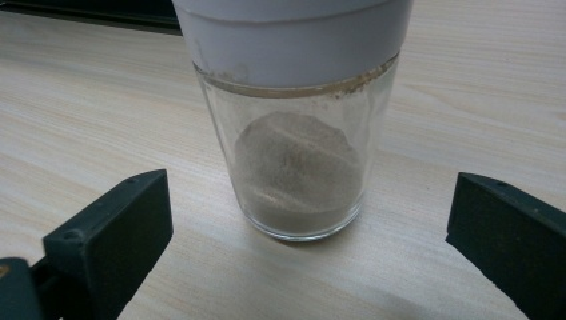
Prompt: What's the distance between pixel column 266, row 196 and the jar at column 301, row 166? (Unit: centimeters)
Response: approx. 2.7 cm

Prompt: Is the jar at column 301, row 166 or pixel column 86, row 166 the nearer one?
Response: the jar at column 301, row 166

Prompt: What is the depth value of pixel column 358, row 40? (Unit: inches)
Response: approx. 3.1 in

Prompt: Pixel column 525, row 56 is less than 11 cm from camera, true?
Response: no

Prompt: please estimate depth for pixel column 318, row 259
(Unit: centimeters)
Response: approx. 14.7 cm

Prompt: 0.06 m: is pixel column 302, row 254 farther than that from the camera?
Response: yes

